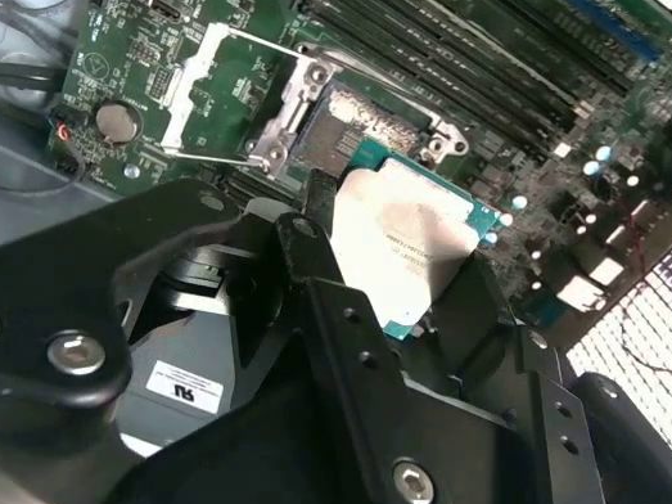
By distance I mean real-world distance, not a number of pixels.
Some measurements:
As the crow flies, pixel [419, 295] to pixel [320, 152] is 144 mm.
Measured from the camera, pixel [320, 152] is 274 mm away.
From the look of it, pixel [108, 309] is 71 mm from the camera.
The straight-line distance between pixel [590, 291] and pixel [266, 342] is 243 mm.
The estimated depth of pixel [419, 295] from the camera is 150 mm.
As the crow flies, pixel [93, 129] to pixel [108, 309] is 238 mm.
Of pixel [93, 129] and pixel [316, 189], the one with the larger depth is pixel [93, 129].
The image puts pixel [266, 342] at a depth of 98 mm.
